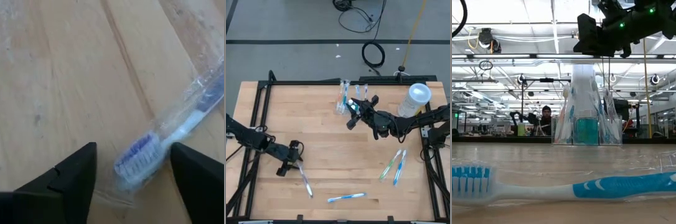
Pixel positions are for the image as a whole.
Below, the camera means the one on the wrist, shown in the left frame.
Horizontal alignment with the wrapped toothbrush @ (206, 106) requires moving which way, left or right? Answer: right
In its own camera frame, must the tool tip rise or drop to point straight at the wrapped toothbrush @ (206, 106)? Answer: up
How far is the wrapped toothbrush @ (206, 106) from where the picture was taken? A rough figure will do. Say it as you would aloud. Answer: eleven centimetres
